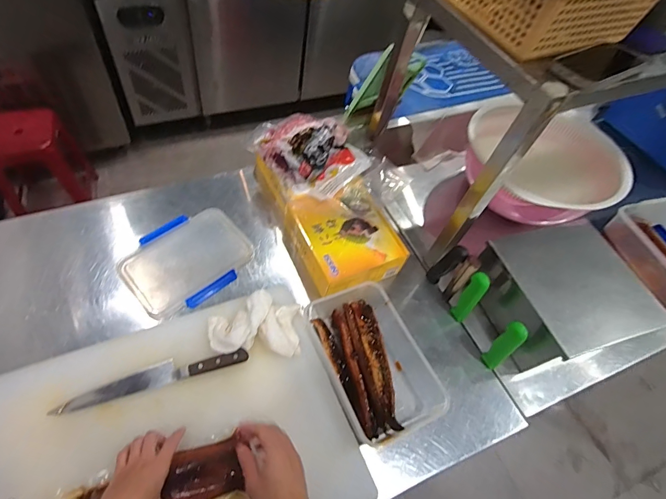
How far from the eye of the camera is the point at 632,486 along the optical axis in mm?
1481

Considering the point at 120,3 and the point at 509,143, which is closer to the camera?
the point at 509,143

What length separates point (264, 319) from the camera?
2.192 feet

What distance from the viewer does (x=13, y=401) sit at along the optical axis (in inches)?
21.82

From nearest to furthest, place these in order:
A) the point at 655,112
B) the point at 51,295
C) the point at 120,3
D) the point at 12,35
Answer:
the point at 51,295 < the point at 655,112 < the point at 12,35 < the point at 120,3

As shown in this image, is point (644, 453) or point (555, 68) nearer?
point (555, 68)

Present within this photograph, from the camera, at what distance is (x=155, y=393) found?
58.7 cm

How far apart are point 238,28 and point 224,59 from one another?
8.69 inches

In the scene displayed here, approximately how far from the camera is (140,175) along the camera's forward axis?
73.29 inches

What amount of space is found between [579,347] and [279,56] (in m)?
2.606

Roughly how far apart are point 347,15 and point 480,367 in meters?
2.504

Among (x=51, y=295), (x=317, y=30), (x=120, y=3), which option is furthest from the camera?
(x=317, y=30)

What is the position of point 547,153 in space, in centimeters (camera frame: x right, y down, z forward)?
(52.6, -23.8, 100.2)

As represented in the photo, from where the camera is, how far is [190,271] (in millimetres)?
749

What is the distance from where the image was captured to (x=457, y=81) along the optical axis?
3.968 ft

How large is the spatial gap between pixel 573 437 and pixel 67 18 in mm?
2502

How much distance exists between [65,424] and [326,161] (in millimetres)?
678

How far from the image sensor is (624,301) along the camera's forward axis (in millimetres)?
737

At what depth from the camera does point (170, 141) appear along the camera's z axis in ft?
6.397

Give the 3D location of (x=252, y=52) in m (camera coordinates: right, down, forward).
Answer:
(-0.560, -1.351, 2.539)

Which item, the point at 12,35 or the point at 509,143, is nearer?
the point at 509,143

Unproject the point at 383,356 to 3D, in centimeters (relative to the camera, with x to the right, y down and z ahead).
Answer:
(8.8, 19.5, 69.5)

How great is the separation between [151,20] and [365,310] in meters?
1.532
